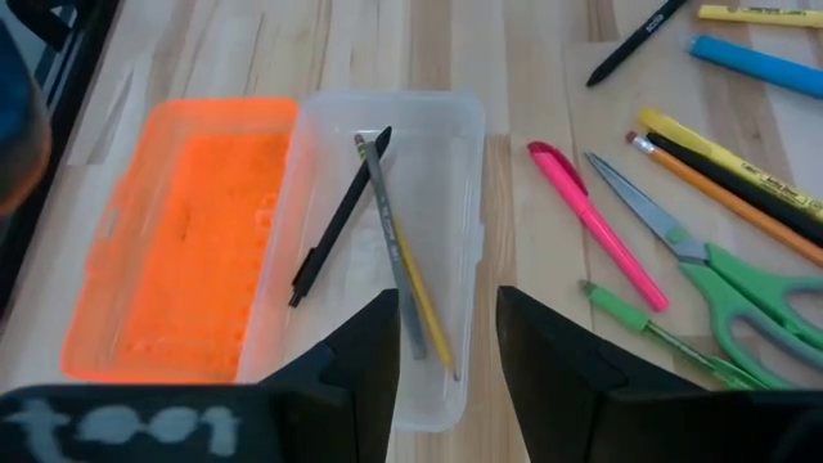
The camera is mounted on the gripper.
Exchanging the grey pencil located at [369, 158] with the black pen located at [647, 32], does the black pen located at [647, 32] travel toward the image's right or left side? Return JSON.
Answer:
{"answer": "left"}
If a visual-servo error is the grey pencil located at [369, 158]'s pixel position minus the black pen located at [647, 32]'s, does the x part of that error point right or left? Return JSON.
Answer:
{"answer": "left"}
